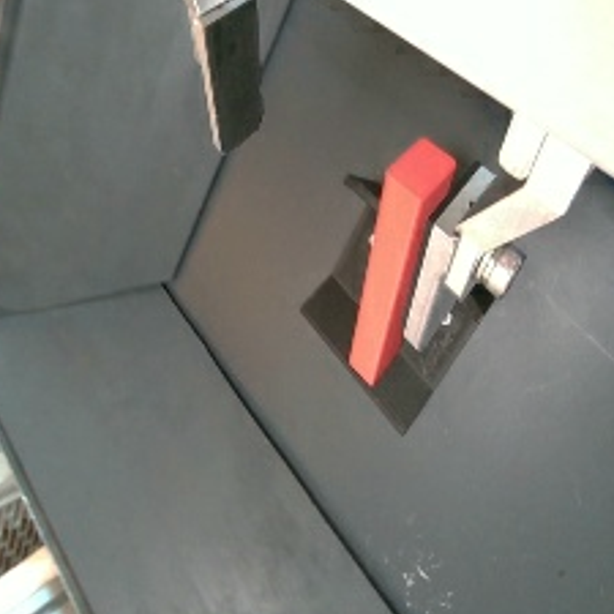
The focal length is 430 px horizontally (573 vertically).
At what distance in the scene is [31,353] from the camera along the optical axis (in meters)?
0.470

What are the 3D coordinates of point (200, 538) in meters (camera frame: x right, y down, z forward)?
(-0.103, 0.168, 0.411)

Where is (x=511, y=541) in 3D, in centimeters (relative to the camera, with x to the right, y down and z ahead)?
(16.6, 14.3, 34.8)

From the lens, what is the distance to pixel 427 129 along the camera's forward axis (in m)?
0.350

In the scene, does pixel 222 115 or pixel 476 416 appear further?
pixel 476 416

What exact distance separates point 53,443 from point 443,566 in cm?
39.3

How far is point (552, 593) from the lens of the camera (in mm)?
338

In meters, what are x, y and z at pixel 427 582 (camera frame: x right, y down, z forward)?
(0.108, 0.186, 0.386)

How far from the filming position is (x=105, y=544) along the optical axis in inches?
15.97

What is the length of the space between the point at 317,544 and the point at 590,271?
0.292 m

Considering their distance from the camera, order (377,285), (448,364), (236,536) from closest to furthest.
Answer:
(377,285) < (448,364) < (236,536)

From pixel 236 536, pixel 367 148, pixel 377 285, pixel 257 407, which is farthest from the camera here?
pixel 257 407

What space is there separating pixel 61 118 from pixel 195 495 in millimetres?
309

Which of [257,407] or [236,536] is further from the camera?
[257,407]

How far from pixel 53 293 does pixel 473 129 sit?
1.514 ft

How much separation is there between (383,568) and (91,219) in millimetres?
403

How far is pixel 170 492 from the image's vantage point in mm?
425

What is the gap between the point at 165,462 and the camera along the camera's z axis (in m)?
0.435

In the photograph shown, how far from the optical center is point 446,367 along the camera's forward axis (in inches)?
13.90

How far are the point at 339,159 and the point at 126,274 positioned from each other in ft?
0.880

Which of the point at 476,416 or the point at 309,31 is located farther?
the point at 309,31

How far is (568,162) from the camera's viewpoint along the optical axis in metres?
0.089

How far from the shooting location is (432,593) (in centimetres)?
38.5
